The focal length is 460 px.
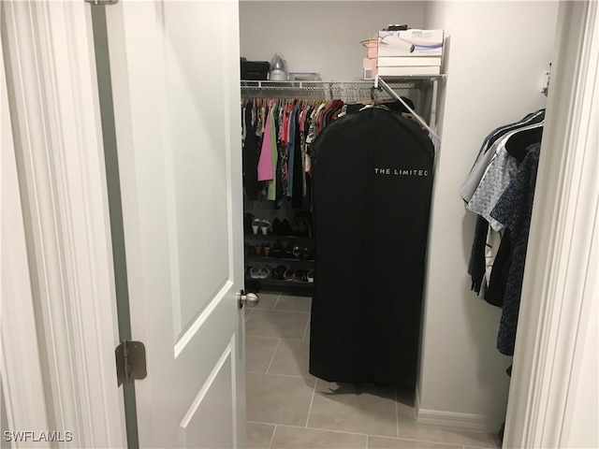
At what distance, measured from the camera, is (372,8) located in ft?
12.0

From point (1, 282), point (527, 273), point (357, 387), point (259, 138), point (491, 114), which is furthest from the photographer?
point (259, 138)

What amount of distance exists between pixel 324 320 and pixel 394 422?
63cm

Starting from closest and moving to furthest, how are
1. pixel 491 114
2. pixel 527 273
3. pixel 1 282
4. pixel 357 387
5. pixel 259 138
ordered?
pixel 1 282
pixel 527 273
pixel 491 114
pixel 357 387
pixel 259 138

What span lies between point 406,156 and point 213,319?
1344mm

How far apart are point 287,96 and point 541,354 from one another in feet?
10.8

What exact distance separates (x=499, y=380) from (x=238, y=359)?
1419 mm

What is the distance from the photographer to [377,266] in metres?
2.39

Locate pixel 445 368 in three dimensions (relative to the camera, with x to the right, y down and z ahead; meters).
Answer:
(0.73, 0.72, 2.33)

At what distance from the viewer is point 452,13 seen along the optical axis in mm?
1973

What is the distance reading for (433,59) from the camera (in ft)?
6.85

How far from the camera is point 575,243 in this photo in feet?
2.80

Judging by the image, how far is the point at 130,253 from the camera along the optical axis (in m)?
0.88

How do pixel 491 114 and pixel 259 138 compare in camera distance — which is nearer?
pixel 491 114

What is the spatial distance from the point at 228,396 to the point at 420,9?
3264mm

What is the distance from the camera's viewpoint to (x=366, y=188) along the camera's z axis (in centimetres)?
233

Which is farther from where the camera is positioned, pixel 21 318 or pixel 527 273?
pixel 527 273

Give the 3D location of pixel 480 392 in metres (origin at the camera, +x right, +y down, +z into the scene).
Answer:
(0.91, 0.84, 2.32)

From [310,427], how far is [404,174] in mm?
1366

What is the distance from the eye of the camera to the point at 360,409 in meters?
2.51

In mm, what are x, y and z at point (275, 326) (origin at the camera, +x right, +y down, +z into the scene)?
(-179, 768, 3467)

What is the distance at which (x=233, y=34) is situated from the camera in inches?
53.6

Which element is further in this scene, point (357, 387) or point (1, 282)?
point (357, 387)
